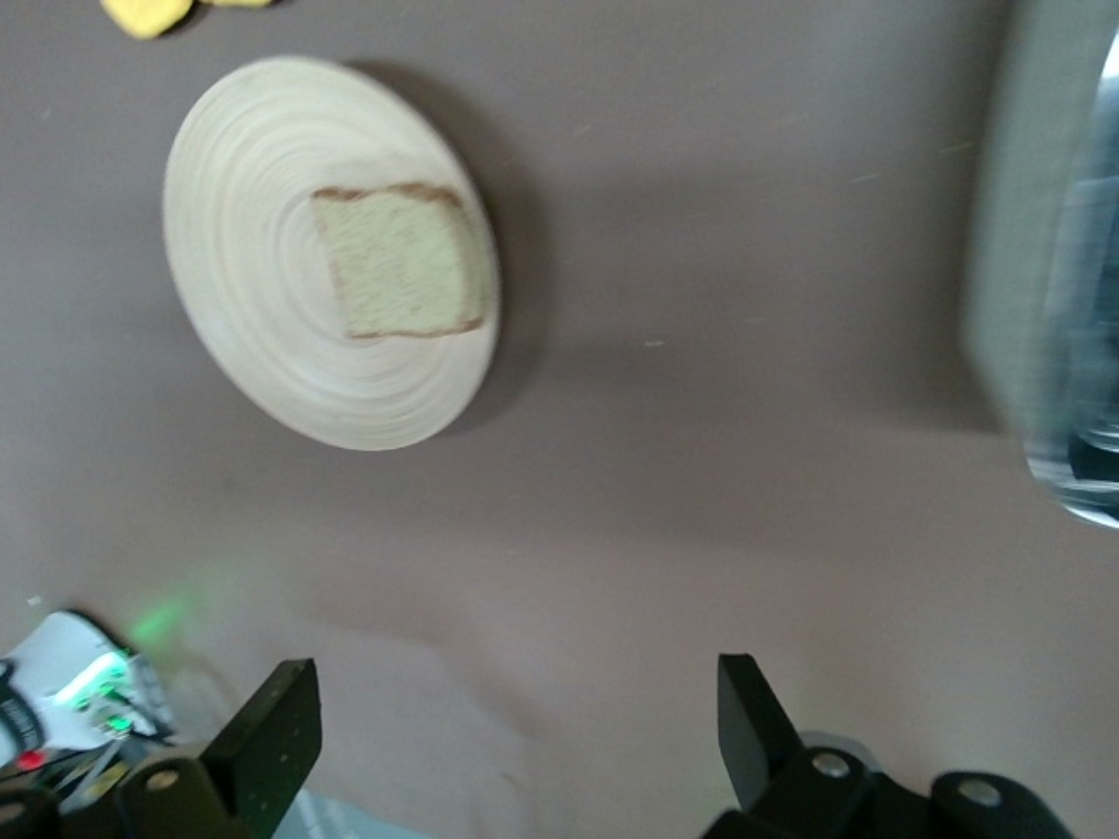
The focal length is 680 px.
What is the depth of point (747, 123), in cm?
41.8
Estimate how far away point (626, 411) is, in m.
0.53
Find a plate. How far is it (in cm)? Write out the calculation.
Location: (285, 130)
Opposite edges: (240, 69), (424, 438)
Size in the image = √((424 - 240)² + (438 - 69)²) = 412 px
Actual size ≈ 30.2 cm
Distance from the camera = focal length × actual size / size in the image = 680 × 30.2 / 412 = 49.8 cm
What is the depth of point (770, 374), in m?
0.48
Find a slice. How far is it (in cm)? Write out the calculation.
Location: (406, 270)
Opposite edges: (388, 188), (413, 337)
Size in the image = √((413 - 388)² + (337 - 188)²) = 151 px
Actual size ≈ 11.0 cm
Distance from the camera = focal length × actual size / size in the image = 680 × 11.0 / 151 = 49.5 cm
